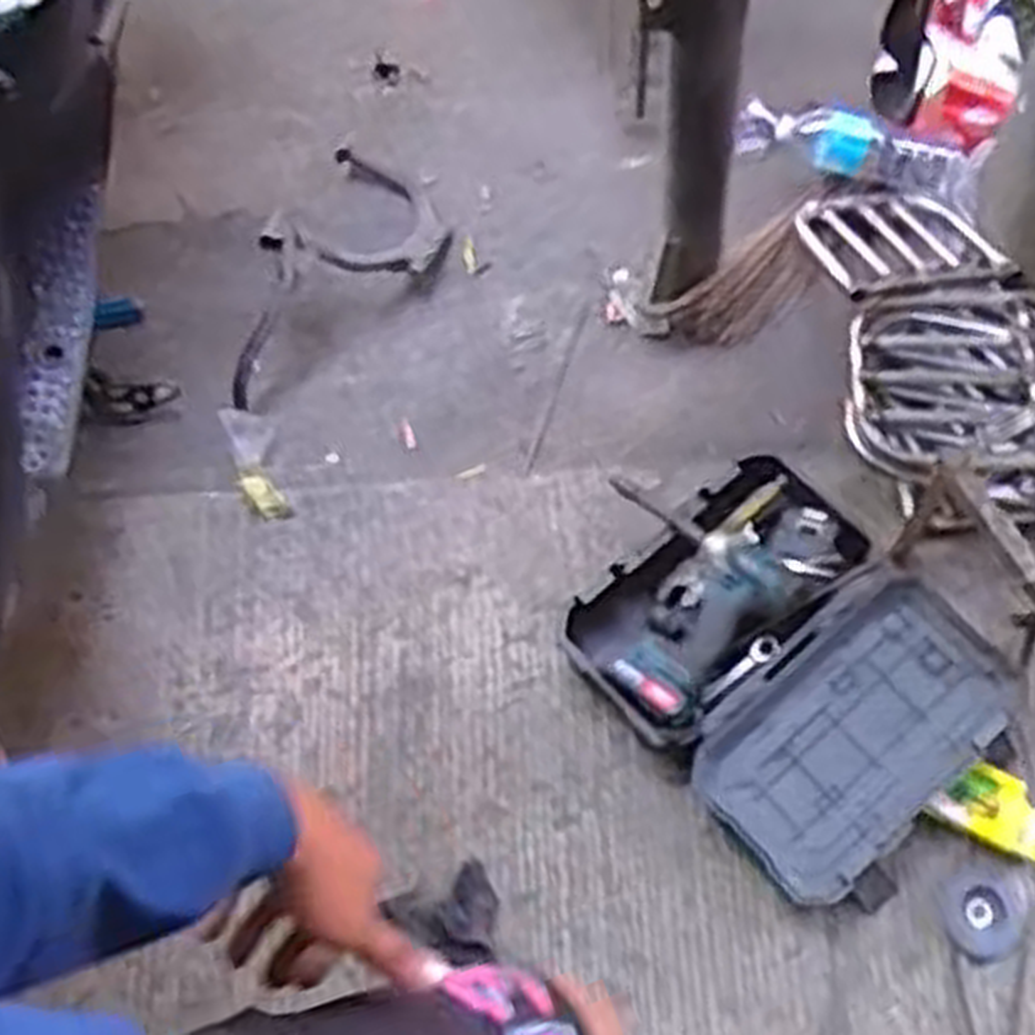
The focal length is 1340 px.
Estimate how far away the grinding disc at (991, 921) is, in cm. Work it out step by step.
Endpoints: (986, 867), (986, 964)
Real size ≈ 11.1 cm
Size in the image = 964 - 867 = 97 px
Distance = focal length · real size / size in the image = 1340 · 11.1 / 97 = 153.3 cm
